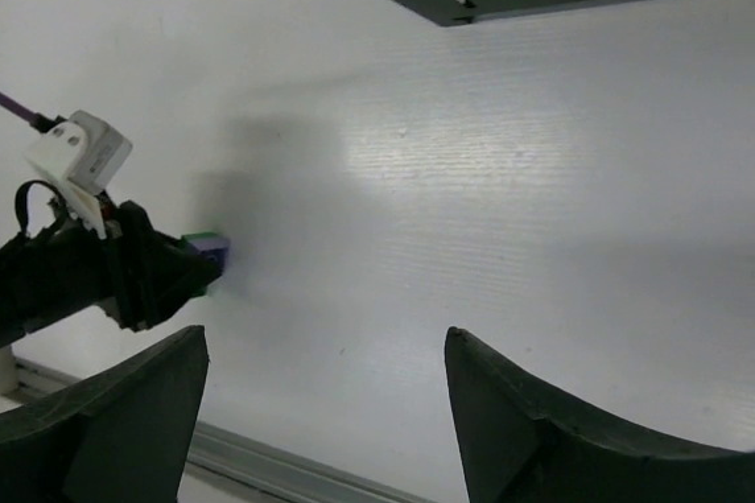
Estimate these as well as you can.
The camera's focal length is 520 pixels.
Q: If the camera-carrying gripper advances 40 cm, do the fingertips stop short of the point even with the legos at (211,242)? Answer in JSON.
A: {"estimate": false}
Q: Is the claw left of the legos at (211,242)? Answer in JSON.
A: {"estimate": false}
